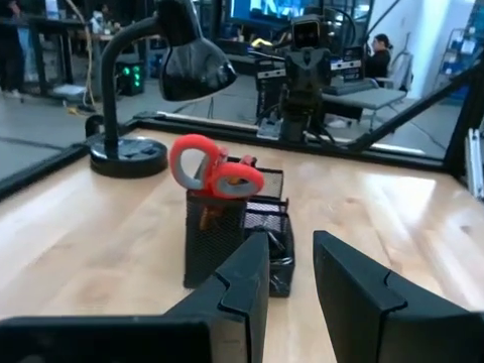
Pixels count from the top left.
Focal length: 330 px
Prompt: Next: overall length of the red-handled scissors. Round it. Answer in a sentence.
Response: From one end to the other, the red-handled scissors is roughly 7 centimeters.

Prompt: Tell me the distance from the viewpoint to the red-handled scissors. Round it. Answer in a sentence.
Response: In camera coordinates, the red-handled scissors has a depth of 24 centimeters.

